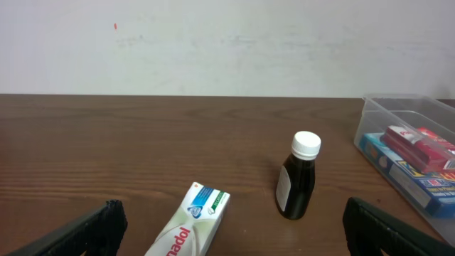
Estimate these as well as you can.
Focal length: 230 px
Q1. To lose sight of the dark bottle at (296, 181) as quickly as possible by panning, which way should the camera go, left or right? Answer in JSON.
A1. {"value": "left"}

Q2. If I poke the dark bottle at (296, 181) on its right side, will it slide toward the centre of the photo? Answer in JSON.
A2. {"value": "yes"}

